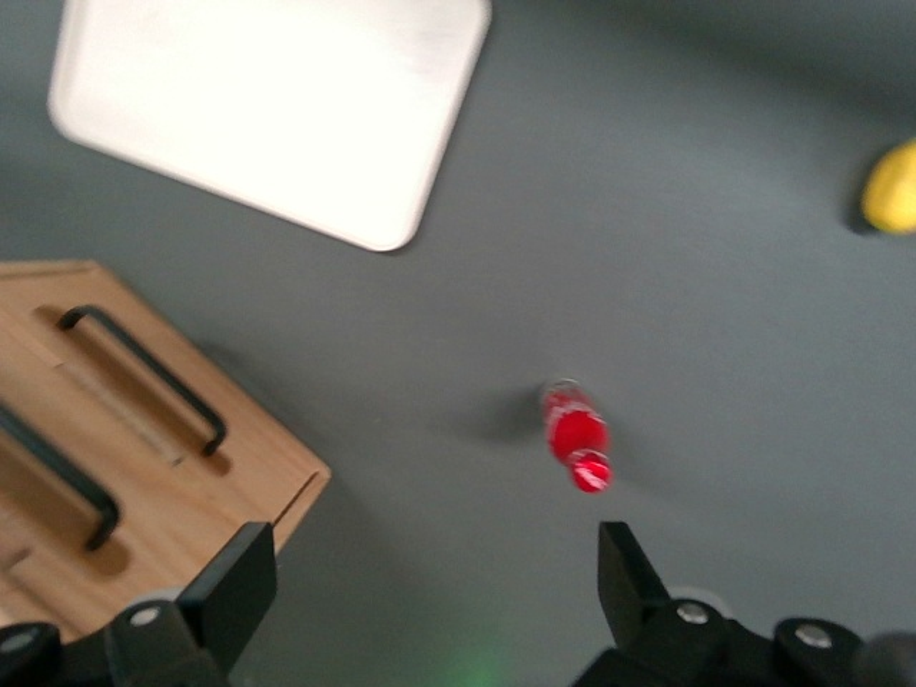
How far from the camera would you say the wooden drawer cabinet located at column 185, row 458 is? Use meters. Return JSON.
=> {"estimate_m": 0.461}
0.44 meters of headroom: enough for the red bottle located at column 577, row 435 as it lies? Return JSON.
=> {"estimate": true}
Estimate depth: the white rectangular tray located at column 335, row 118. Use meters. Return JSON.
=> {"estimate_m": 0.549}
